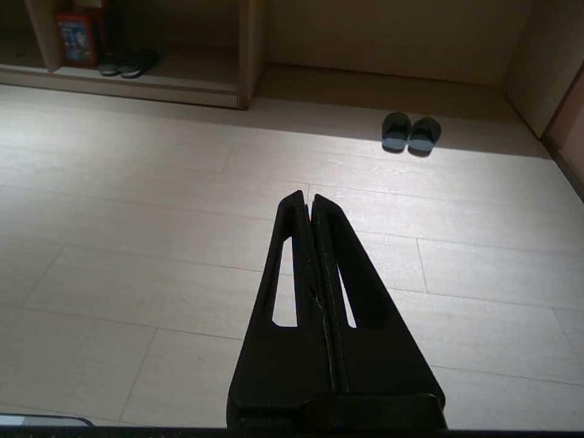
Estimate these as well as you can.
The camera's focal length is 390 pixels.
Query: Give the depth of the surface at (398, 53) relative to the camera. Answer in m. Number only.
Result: 1.89
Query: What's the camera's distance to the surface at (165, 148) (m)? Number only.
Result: 1.35
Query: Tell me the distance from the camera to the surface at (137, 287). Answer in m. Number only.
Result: 0.90
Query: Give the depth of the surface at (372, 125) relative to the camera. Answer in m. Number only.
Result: 1.57
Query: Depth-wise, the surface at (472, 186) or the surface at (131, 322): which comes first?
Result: surface at (131, 322)
